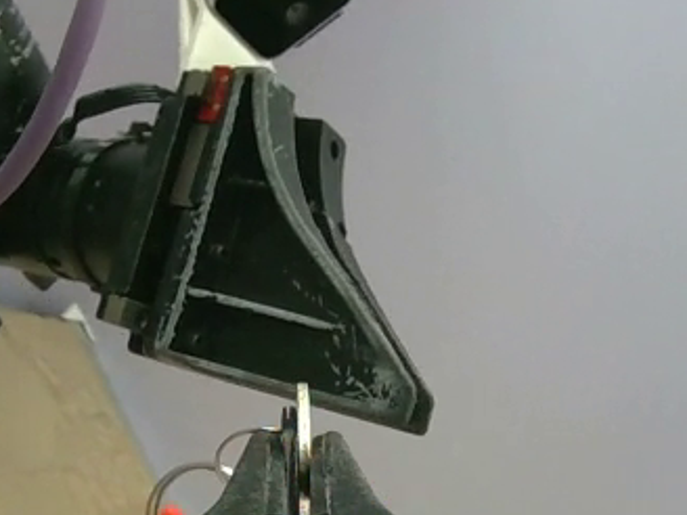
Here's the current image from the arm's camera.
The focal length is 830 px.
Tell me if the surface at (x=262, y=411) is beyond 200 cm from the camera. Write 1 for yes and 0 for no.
0

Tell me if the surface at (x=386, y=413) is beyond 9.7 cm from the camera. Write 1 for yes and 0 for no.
1

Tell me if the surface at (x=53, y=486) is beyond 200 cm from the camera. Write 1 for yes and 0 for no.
0

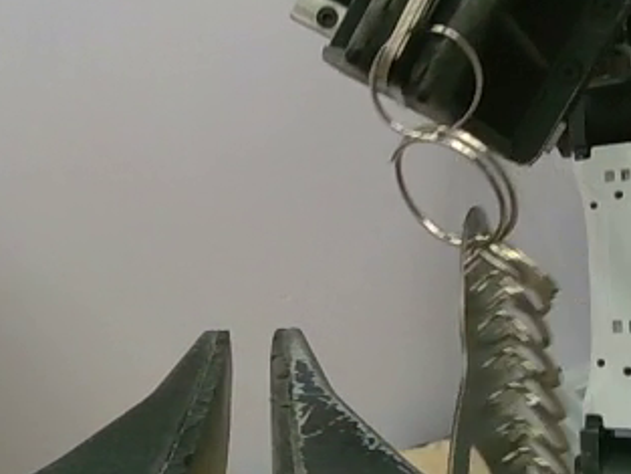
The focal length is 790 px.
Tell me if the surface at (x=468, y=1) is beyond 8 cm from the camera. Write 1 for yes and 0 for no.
1

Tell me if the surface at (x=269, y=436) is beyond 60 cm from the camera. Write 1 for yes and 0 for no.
1

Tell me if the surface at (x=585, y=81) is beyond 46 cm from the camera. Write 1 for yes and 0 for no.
0

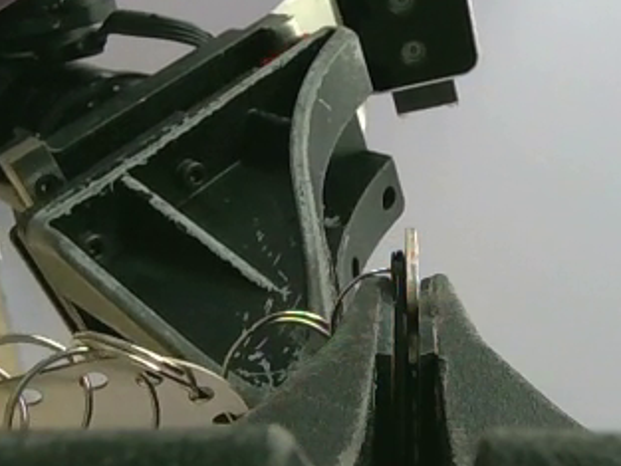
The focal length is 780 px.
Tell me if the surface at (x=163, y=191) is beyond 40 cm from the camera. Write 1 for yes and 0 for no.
0

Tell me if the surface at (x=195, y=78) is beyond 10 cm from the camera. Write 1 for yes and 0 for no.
1

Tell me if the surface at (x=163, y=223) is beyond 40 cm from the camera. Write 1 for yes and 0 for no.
0

